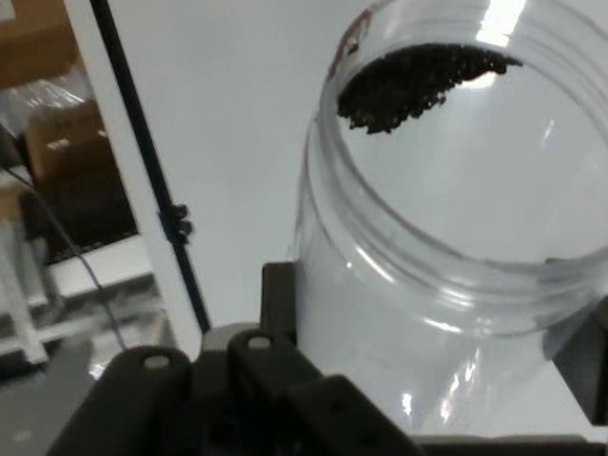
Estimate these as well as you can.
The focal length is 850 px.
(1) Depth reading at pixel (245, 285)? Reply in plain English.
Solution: About 44.7 inches from the camera.
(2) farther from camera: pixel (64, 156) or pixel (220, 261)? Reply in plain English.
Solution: It's pixel (64, 156).
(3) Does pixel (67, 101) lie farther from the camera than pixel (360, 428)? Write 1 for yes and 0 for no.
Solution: 1
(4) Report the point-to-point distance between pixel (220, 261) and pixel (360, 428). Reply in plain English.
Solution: 40.3 inches
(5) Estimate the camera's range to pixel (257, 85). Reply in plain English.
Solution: It's 41.9 inches away.
